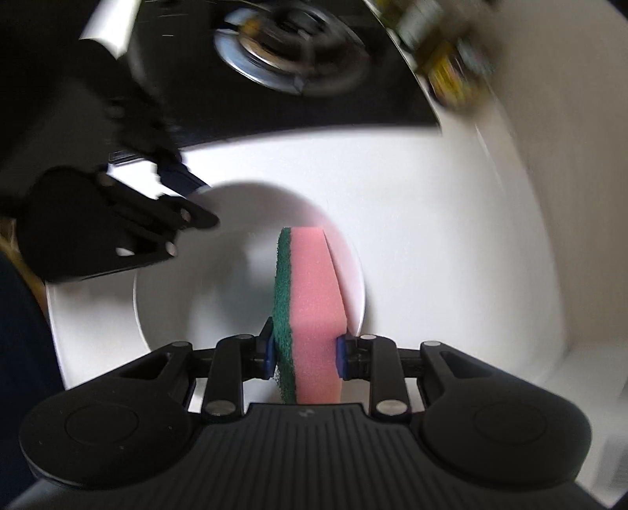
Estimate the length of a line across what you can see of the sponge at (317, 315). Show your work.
Physical size: about 3.0 cm
Edges: (273, 315), (345, 315)
Size in pixels = 345 - 273 = 72 px
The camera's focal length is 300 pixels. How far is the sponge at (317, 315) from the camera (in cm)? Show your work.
Distance from the camera = focal length * physical size / size in pixels = 300 * 3.0 / 72 = 12.5 cm
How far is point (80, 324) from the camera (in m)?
0.21
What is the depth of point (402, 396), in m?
0.06
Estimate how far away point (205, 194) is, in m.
0.20
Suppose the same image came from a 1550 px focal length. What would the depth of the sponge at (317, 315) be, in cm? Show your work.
Distance from the camera = focal length * physical size / size in pixels = 1550 * 3.0 / 72 = 64.6 cm
